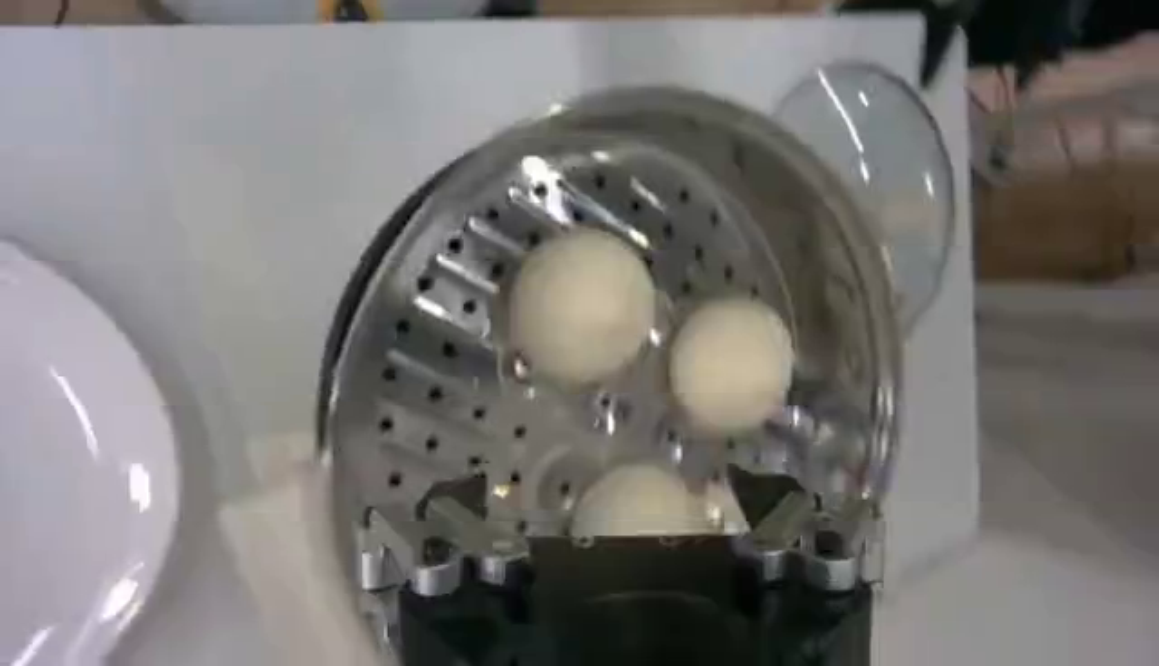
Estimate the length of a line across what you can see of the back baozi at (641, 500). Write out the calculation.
Actual size: about 6.9 cm
Opposite edges: (582, 500), (703, 500)
Size in pixels = 703 - 582 = 121 px
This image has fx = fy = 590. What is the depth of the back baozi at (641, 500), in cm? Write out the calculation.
Depth = focal length * actual size / size in pixels = 590 * 6.9 / 121 = 33.6 cm
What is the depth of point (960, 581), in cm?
66.0
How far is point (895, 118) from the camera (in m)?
0.606
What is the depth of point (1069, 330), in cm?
112.7
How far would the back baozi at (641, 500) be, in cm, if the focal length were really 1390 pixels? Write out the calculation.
Depth = focal length * actual size / size in pixels = 1390 * 6.9 / 121 = 79.3 cm
